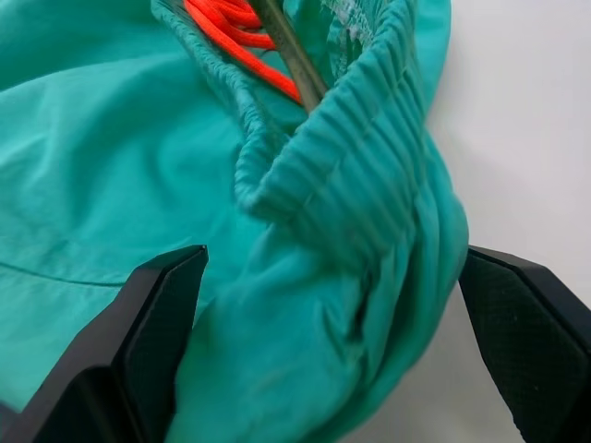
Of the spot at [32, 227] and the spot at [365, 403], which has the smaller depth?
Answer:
The spot at [365, 403]
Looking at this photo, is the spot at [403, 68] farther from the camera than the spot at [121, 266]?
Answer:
No
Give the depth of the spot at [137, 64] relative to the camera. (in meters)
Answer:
Approx. 0.139 meters
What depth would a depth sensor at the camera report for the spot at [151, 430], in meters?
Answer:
Approx. 0.066 meters
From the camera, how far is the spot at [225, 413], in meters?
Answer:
Approx. 0.077 meters
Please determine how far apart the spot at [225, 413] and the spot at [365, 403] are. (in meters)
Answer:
Approx. 0.029 meters
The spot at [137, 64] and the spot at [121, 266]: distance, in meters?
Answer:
Approx. 0.082 meters
